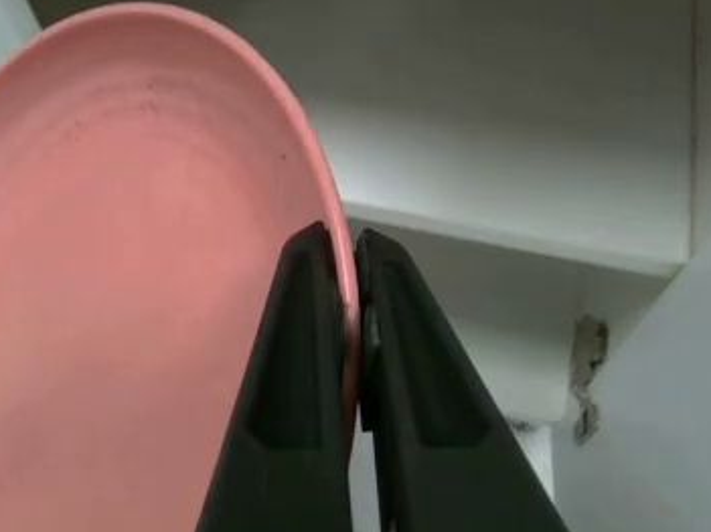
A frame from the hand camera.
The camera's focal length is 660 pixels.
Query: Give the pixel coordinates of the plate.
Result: column 77, row 308
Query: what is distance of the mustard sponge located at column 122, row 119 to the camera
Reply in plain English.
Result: This image doesn't seem to have a mustard sponge in it.
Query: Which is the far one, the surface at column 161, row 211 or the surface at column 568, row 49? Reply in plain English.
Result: The surface at column 568, row 49, I'd say.
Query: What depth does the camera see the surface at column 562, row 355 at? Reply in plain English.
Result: Its depth is about 63.7 cm.
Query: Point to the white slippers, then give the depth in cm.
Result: I don't see the white slippers anywhere in the frame.
